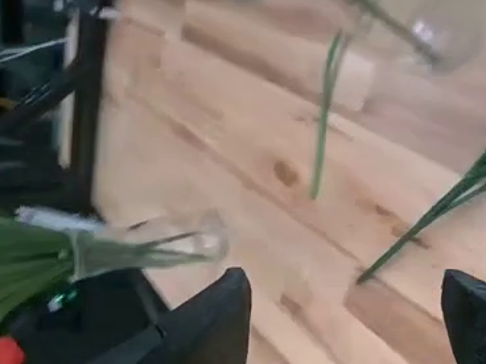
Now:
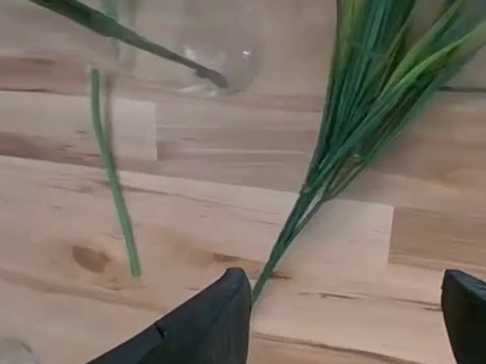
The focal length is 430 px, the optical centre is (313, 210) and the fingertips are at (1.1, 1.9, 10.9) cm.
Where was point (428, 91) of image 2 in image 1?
out of view
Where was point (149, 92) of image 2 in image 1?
[374, 55]
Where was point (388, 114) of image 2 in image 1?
out of view
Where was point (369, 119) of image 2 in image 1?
out of view
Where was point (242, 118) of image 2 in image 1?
[439, 95]
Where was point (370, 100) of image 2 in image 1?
out of view
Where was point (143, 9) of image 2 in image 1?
out of view
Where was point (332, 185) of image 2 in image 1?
out of view
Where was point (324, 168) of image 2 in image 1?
out of view
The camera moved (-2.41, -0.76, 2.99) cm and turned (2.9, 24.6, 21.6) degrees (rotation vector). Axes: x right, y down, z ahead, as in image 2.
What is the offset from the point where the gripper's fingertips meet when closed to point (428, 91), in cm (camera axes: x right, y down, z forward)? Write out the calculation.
Same point in image 1: out of view, so can't triangulate
Depth ≈ 19.4 cm
Right of the camera = (x - centre x) × depth / focal length = (428 - 313) × 19.4 / 430 = 5.2 cm
Down from the camera = (y - centre y) × depth / focal length = (91 - 210) × 19.4 / 430 = -5.4 cm
From the fingertips = (right, down, depth) - fingertips = (5.2, -5.4, 19.4) - (1.1, 1.9, 10.9) = (4.1, -7.3, 8.5) cm
Would the fingertips close on that exact spot? no
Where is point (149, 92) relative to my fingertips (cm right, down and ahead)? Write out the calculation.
Same point in image 1: (374, 55)
Lens distortion: small
Without the rotation = (374, 55) rotated by (-2.9, -24.6, -21.6) degrees = (129, 94)
Disparity in x = 129 - 149 = -20 px
Pixels from centre = 129 - 313 = -184 px
Depth = (focal length × move right - pixels from centre × move ahead) / disparity = (430 × (-2.41) - (-184) × 2.99) / (-20) = (-1036.3 - (-550.16)) / (-20) = -486.14 / (-20) = 24.3 cm
Right of the camera = (x - centre x) × depth / focal length = (149 - 313) × 24.3 / 430 = -9.3 cm
Down from the camera = (y - centre y) × depth / focal length = (92 - 210) × 24.3 / 430 = -6.7 cm
From the fingertips = (right, down, depth) - fingertips = (-9.3, -6.7, 24.3) - (1.1, 1.9, 10.9) = (-10.4, -8.6, 13.4) cm
Would the fingertips close on that exact spot? no
